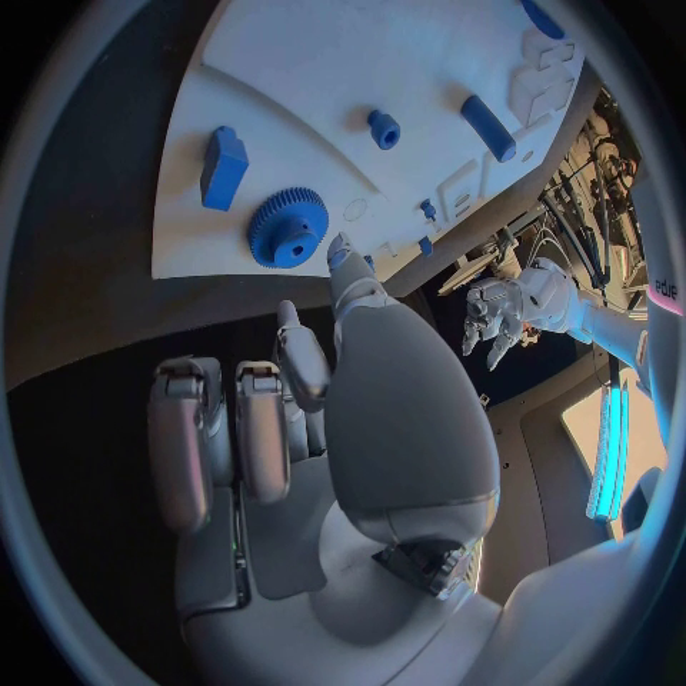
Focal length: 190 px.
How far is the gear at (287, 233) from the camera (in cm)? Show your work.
Actual size ≈ 4.5 cm
Endpoints: (287, 189), (287, 267)
Size in pixels = 267 - 189 = 78 px
Depth = focal length × actual size / size in pixels = 190 × 4.5 / 78 = 11.0 cm
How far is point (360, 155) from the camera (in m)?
0.09
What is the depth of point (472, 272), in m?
1.38
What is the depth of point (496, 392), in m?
2.10
